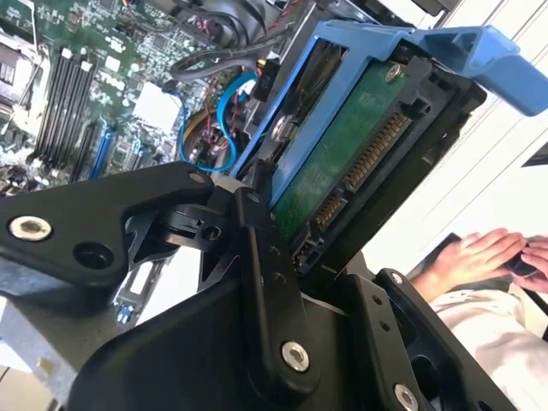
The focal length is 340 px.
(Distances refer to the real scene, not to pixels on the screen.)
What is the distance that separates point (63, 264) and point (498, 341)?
37.39 inches

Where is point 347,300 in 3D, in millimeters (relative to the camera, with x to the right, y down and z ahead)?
(22, 29, 102)

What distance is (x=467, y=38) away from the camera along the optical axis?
3.06 inches

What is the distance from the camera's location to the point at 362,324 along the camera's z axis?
0.087 meters

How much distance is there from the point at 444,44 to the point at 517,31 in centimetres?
37.5

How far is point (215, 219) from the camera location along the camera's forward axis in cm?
10.6

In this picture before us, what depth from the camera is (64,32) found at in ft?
1.144

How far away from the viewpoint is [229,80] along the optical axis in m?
0.372

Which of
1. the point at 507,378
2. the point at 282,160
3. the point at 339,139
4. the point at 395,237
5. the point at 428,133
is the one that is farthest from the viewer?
the point at 507,378

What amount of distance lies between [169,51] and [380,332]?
36.3 cm

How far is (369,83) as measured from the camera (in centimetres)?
10.6

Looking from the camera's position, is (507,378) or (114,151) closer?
(114,151)

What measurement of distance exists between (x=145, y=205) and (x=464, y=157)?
45.0 centimetres

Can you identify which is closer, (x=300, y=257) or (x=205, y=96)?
(x=300, y=257)

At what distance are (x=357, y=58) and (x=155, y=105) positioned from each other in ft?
1.044

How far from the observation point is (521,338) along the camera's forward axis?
781 mm

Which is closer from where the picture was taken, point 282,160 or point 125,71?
point 282,160

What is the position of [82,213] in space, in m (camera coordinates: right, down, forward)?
(-0.042, 0.002, 0.074)

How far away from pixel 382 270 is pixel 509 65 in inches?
2.91

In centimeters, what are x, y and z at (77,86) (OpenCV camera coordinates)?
(-21.7, -13.0, 37.3)

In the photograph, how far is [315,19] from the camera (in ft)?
0.742

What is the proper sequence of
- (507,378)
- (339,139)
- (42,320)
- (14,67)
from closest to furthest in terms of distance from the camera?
(42,320) < (339,139) < (14,67) < (507,378)

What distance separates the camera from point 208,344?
0.218 feet
